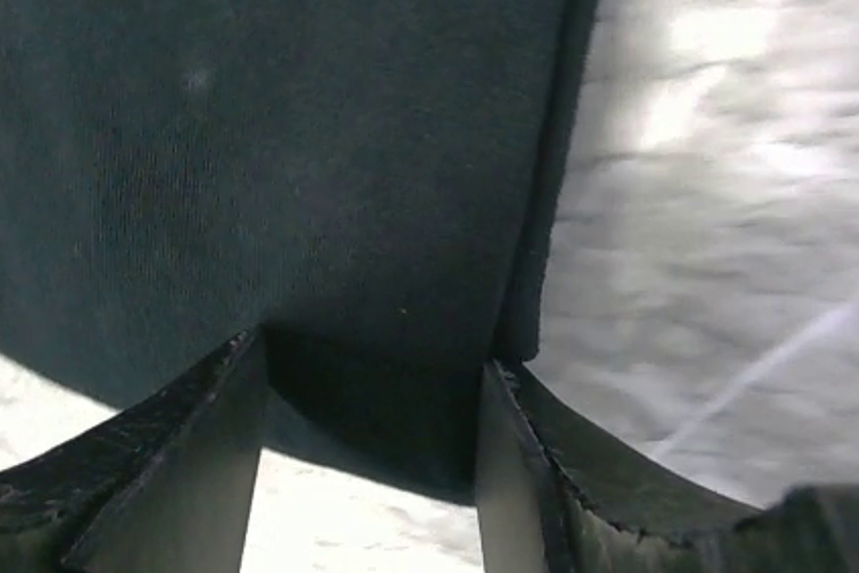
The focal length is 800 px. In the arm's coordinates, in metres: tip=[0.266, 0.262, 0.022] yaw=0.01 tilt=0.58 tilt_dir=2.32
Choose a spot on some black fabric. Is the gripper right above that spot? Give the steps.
Black fabric: at (120, 70)
Where the gripper would land: (371, 344)
Gap right in the picture ≈ -0.053 m
Gap up in the picture ≈ 0.048 m
Picture right, in the arm's axes = (cos(yaw), sin(yaw)) = (cos(0.01), sin(0.01)) = (1.000, 0.010)
Picture up, in the arm's axes = (-sin(yaw), cos(yaw)) = (-0.010, 1.000)
Move = gap right × picture right + gap up × picture up = -0.053 × (1.000, 0.010) + 0.048 × (-0.010, 1.000) = (-0.053, 0.047) m
New position = tip + move = (0.266, 0.262) + (-0.053, 0.047) = (0.213, 0.309) m
Distance to move = √((-0.053)² + 0.047²) = 0.071 m
Lined up (within 0.02 m)? 0.071 ≥ 0.02, so no
